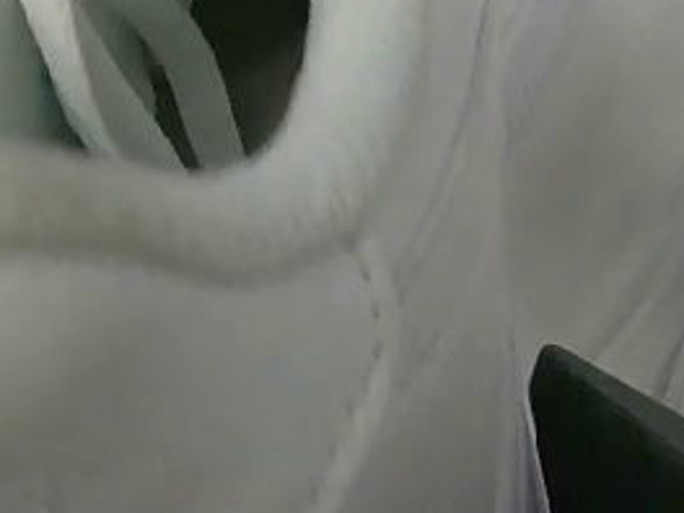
Nearer to camera: the surface at (623, 224), or the surface at (563, 366)?
=> the surface at (563, 366)
Say the depth of the surface at (592, 250). Measure in inches. Round it.
=> 10 inches
Depth of the surface at (646, 172) from the viewer? Measure in inches. Round it.
=> 10 inches
Estimate the camera's range to the surface at (566, 42). Measure in inches. Round it.
=> 11 inches
